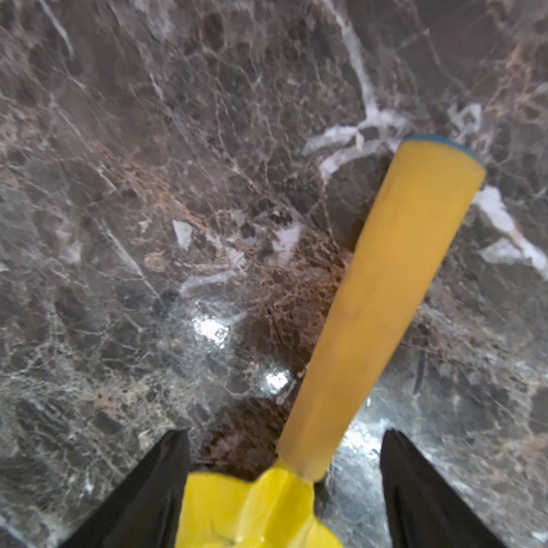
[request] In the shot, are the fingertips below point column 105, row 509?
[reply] No.
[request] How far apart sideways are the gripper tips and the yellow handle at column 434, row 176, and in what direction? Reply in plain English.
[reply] Roughly 4.1 cm to the right.
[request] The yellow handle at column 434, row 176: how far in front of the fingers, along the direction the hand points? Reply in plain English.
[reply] It's 2.3 cm.
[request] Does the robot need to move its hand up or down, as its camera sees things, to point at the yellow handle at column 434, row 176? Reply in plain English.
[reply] The answer is up.
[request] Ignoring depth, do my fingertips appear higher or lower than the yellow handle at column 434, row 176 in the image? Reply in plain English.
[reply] In the image, the fingertips appear lower than the yellow handle at column 434, row 176.
